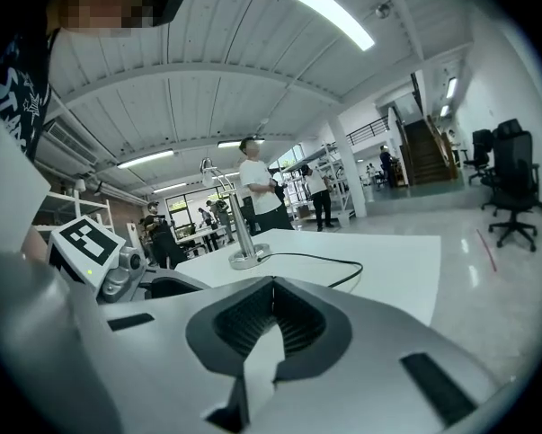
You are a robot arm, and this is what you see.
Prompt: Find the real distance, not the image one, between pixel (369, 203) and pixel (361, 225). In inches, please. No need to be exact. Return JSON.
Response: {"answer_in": 34}

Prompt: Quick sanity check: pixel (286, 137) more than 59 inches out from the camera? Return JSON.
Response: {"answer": true}

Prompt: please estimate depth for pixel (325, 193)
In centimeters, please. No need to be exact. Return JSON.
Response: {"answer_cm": 275}

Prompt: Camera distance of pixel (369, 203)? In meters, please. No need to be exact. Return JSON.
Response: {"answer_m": 2.80}

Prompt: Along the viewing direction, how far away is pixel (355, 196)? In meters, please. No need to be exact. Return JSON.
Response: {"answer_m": 2.85}

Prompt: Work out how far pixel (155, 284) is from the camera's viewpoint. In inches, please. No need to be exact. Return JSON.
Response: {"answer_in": 5}

